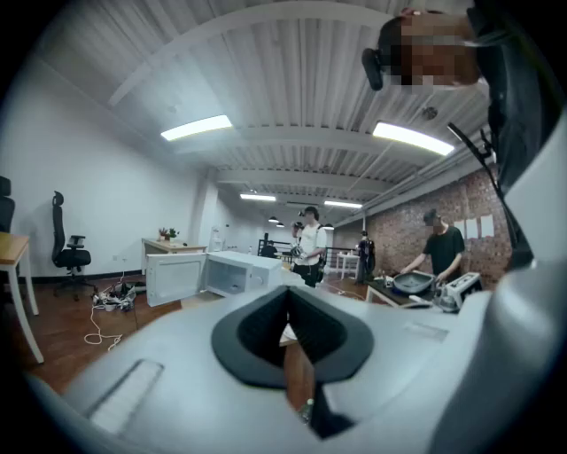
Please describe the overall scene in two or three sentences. This is a wide view of a large indoor workspace with a pale ribbed ceiling and a wooden-looking floor. Several people are in the room, including one leaning over a table on the right and one in a white top near the middle. A white box-like cabinet with its door open stands near the center, and a black office chair is by the left wall.
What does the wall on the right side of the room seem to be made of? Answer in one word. Brick
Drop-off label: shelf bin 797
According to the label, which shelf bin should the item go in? The item should go in shelf bin 797.
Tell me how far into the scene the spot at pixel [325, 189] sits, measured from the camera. About 422cm from the camera.
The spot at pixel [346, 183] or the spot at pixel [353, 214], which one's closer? The closer one is the spot at pixel [346, 183].
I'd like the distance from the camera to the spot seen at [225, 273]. The spot seen at [225, 273] sits about 78cm away.
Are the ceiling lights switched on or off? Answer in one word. On
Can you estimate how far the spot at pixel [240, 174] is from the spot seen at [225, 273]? That's roughly 334cm.
